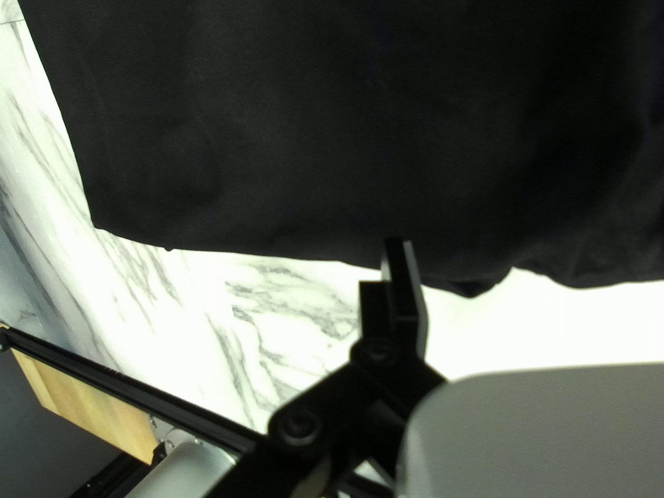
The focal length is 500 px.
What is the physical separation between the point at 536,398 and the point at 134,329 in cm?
41.0

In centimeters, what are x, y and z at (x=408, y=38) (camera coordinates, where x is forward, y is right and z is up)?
(17.9, 2.7, 7.5)

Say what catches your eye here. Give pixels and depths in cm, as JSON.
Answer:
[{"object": "shirt", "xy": [375, 130], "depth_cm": 20.0}]

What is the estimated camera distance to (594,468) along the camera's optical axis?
0.203 ft

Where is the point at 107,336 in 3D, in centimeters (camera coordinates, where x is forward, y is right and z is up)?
(46.5, -20.8, -8.2)

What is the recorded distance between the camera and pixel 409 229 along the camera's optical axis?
210mm

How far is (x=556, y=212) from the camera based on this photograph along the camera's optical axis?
0.172 meters

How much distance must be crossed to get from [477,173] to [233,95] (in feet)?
0.383

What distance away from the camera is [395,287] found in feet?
0.383

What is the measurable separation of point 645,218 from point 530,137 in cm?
4.6

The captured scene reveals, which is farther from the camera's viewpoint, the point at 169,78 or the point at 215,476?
the point at 215,476

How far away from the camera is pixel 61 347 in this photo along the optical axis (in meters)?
0.541

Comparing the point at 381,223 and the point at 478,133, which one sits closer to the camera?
the point at 478,133

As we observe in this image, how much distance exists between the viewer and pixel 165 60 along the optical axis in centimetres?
24.5

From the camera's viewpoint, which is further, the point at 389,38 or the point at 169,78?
the point at 169,78

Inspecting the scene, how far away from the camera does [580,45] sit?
15.1 centimetres

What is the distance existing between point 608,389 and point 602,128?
0.110 meters

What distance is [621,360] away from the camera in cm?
20.7
